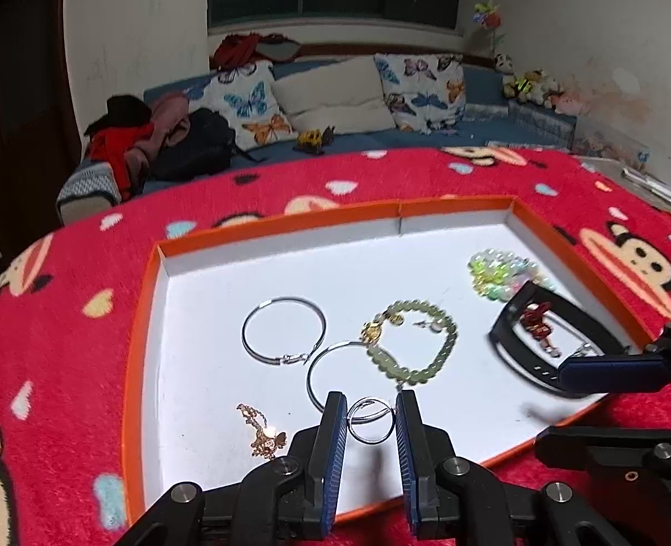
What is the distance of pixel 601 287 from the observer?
0.615 feet

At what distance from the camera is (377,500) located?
0.393 feet

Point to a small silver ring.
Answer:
(371, 419)

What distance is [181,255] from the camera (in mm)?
225

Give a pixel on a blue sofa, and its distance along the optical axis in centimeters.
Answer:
[284, 150], 137.5 centimeters

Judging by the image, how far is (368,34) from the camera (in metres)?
2.046

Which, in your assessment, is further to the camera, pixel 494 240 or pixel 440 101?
pixel 440 101

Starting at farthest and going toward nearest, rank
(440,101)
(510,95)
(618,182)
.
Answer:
1. (510,95)
2. (440,101)
3. (618,182)

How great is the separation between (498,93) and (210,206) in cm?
232.7

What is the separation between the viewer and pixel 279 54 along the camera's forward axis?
154.2 centimetres

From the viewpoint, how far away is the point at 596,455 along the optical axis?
0.074 metres

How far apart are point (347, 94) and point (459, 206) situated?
1.571 meters

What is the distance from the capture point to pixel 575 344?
0.178 meters

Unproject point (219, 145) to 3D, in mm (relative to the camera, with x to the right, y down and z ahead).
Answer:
(-449, -490, 1182)

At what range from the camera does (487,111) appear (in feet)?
6.305

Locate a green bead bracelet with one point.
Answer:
(417, 343)

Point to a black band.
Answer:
(554,337)

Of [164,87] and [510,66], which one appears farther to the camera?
[510,66]

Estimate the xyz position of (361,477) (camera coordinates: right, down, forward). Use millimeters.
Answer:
(10, 89, 128)

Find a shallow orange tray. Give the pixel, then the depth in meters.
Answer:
(151, 282), 0.196 meters

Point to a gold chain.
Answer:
(261, 431)

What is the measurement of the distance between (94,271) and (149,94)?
5.210 ft
